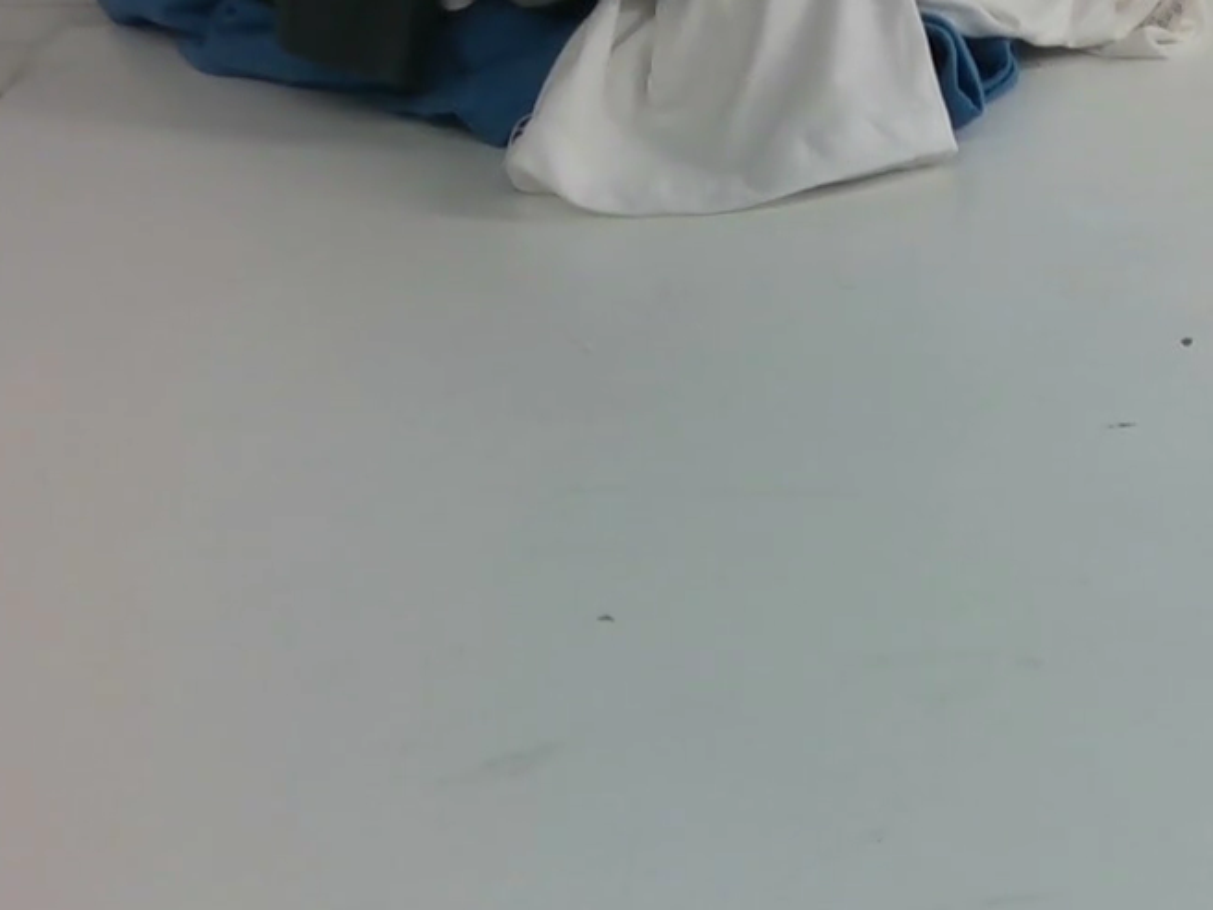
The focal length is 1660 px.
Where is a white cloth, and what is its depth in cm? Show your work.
Location: (724, 104)
Edge pixels: (536, 107), (944, 107)
Size in the image = 944 - 536 = 408 px
True size ≈ 13.3 cm
Depth = focal length × true size / size in the image = 1660 × 13.3 / 408 = 54.1 cm
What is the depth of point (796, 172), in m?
0.536
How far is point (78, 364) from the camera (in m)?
0.479
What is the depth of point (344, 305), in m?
0.500
